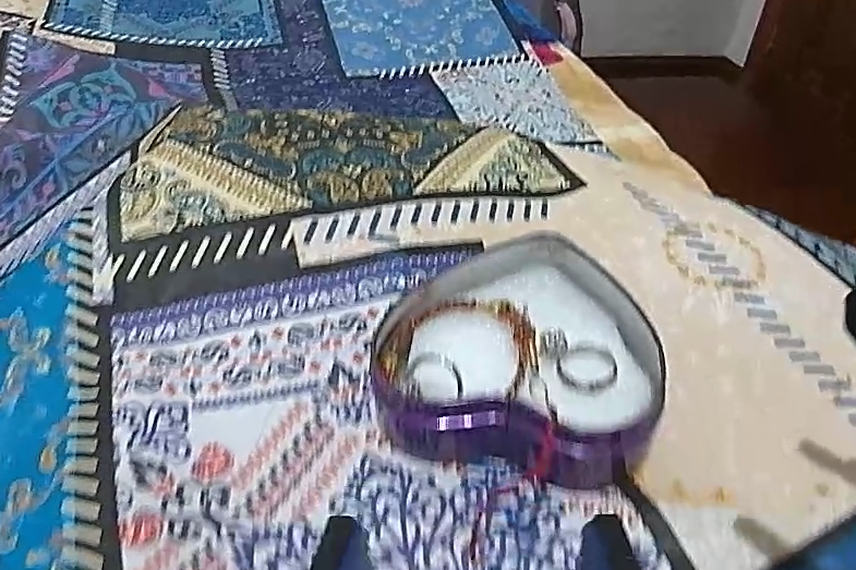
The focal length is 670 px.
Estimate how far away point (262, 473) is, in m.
0.220
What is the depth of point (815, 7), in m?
1.635
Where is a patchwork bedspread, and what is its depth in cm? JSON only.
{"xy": [108, 237], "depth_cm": 26.7}
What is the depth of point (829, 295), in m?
0.296
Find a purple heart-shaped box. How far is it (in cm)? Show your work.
Pixel: (508, 428)
Edge pixels: (380, 324), (665, 381)
Apparent span = sqrt((665 - 380)**2 + (381 - 324)**2) = 291 px
True span ~ 10.0 cm
Depth = focal length * true span / apparent span = 670 * 10.0 / 291 = 23.0 cm
